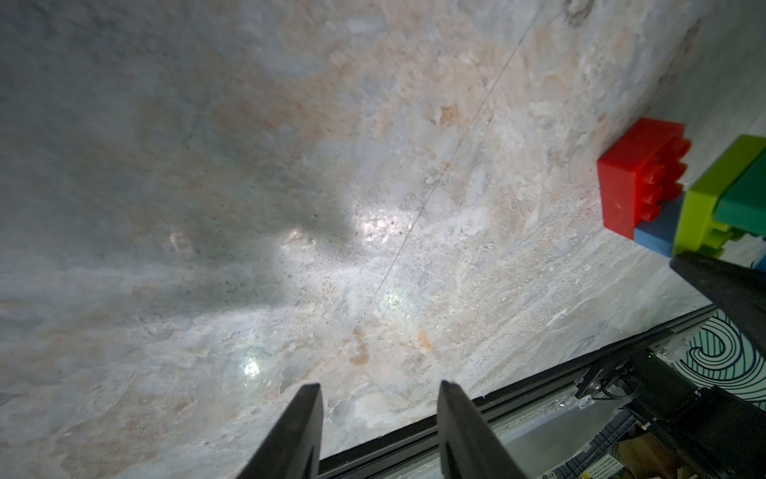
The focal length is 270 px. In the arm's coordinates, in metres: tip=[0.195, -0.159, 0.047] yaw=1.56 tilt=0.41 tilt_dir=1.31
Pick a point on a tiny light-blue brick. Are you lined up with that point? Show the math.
Tiny light-blue brick: at (652, 235)
Going straight down, the gripper lands at: (344, 310)
Offset right in the picture ~ 0.174 m
Offset up in the picture ~ 0.015 m
Picture right, in the arm's axes = (cos(yaw), sin(yaw)) = (cos(1.56), sin(1.56)) = (0.011, 1.000)
Picture up, in the arm's axes = (-sin(yaw), cos(yaw)) = (-1.000, 0.011)
Move = offset right * picture right + offset up * picture up = 0.174 * (0.011, 1.000) + 0.015 * (-1.000, 0.011) = (-0.013, 0.174) m
Goal = tip + move = (0.195, -0.159) + (-0.013, 0.174) = (0.182, 0.015) m
Length of the move = sqrt((-0.013)**2 + 0.174**2) = 0.174 m
Lined up (within 0.02 m)? 0.174 >= 0.02, so no
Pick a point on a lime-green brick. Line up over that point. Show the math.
Lime-green brick: at (692, 233)
Going straight down, the gripper lands at: (344, 310)
Offset right in the picture ~ 0.173 m
Offset up in the picture ~ 0.024 m
Picture right, in the arm's axes = (cos(yaw), sin(yaw)) = (cos(1.56), sin(1.56)) = (0.011, 1.000)
Picture up, in the arm's axes = (-sin(yaw), cos(yaw)) = (-1.000, 0.011)
Move = offset right * picture right + offset up * picture up = 0.173 * (0.011, 1.000) + 0.024 * (-1.000, 0.011) = (-0.022, 0.173) m
Goal = tip + move = (0.195, -0.159) + (-0.022, 0.173) = (0.173, 0.014) m
Length of the move = sqrt((-0.022)**2 + 0.173**2) = 0.174 m
Lined up before moving (within 0.02 m)? 0.174 >= 0.02, so no
